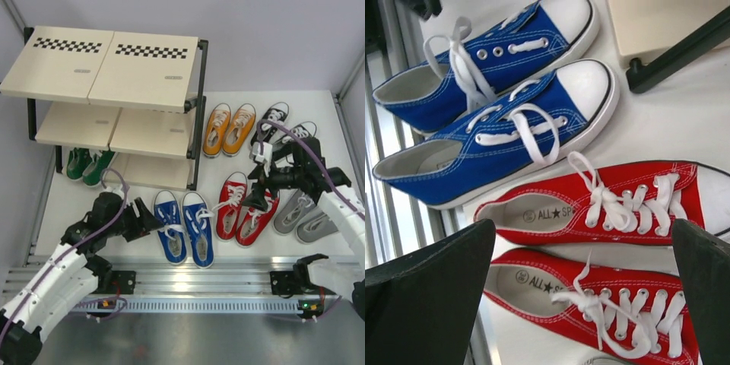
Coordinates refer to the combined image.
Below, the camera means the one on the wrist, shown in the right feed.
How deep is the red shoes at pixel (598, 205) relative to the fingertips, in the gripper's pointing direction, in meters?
0.064 m
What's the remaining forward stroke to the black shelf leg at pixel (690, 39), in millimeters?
195 mm
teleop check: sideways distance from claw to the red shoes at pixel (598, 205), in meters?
0.011 m to the right
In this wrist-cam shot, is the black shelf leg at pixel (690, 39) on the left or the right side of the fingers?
right
